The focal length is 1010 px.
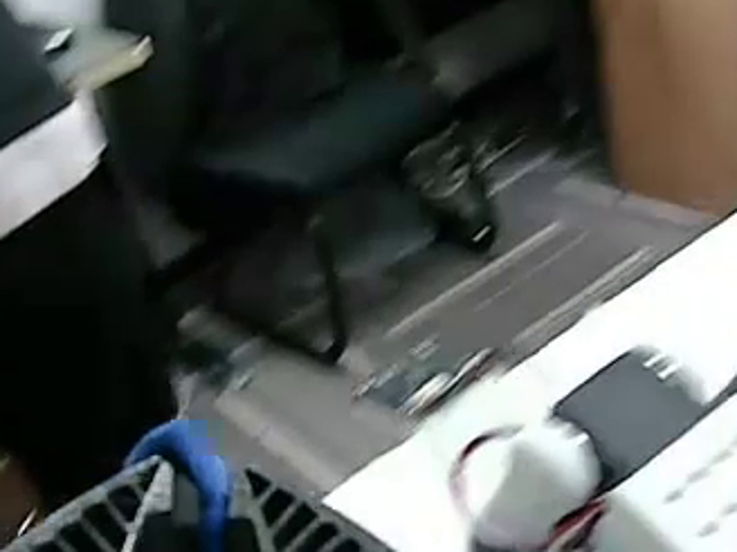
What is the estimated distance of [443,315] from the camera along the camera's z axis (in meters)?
2.087

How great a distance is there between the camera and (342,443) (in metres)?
1.826

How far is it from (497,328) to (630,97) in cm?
58.0

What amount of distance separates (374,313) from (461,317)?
194 millimetres

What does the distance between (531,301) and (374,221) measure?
0.548m

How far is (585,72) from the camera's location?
255.9cm

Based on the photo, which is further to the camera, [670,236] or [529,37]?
[529,37]

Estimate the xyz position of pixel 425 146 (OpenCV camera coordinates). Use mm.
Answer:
(140, -321, 2565)

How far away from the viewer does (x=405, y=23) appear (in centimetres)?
213.1

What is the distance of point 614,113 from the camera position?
7.337 ft

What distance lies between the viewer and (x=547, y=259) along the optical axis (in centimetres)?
216.7

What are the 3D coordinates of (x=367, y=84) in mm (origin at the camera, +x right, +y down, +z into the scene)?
(-4, -406, 2174)

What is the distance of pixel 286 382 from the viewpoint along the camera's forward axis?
201.8cm

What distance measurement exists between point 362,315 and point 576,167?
0.670 metres

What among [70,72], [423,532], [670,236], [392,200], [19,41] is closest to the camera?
[423,532]

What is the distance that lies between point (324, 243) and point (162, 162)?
407 mm

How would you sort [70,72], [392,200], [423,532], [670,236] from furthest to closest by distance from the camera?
[392,200] > [670,236] > [70,72] > [423,532]

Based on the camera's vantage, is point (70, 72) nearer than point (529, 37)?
Yes

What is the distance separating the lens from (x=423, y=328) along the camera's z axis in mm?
2060

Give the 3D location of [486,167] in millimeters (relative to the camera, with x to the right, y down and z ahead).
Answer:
(290, -270, 2581)

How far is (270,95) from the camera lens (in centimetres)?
212.6

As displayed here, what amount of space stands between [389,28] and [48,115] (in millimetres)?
1549

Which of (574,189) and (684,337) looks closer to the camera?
(684,337)
